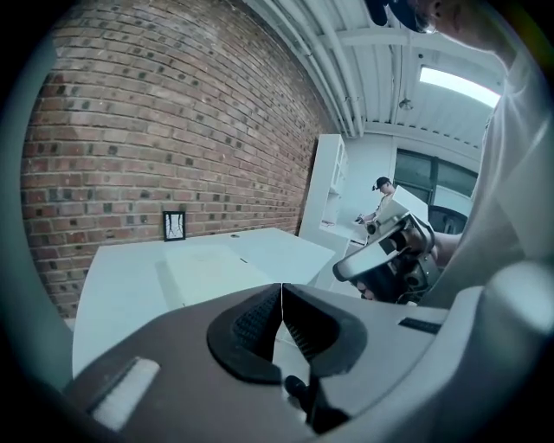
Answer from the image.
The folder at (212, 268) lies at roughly 14.2 in from the camera.
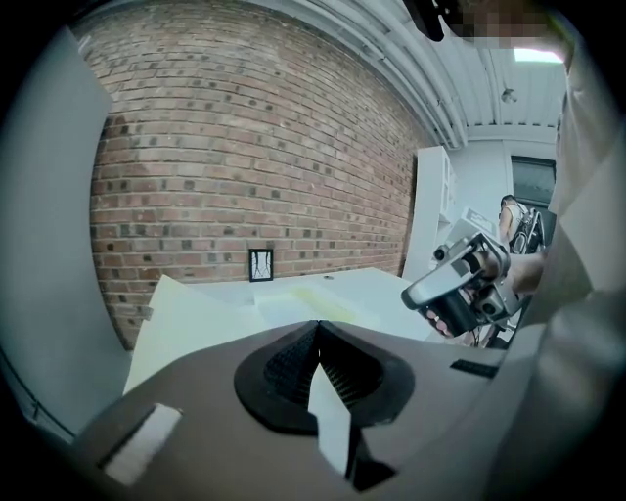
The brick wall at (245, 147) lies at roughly 20.8 in from the camera.
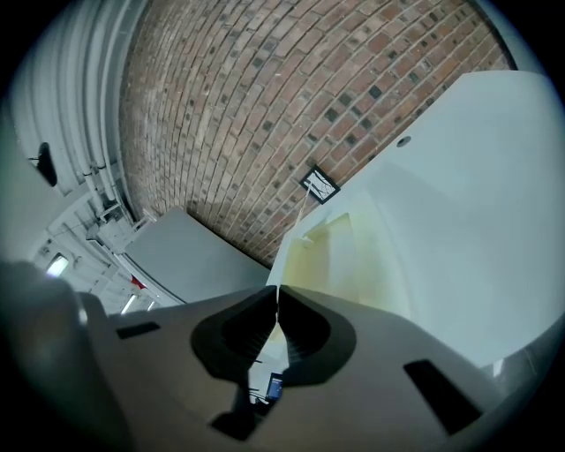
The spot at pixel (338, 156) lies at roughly 19.2 in from the camera.
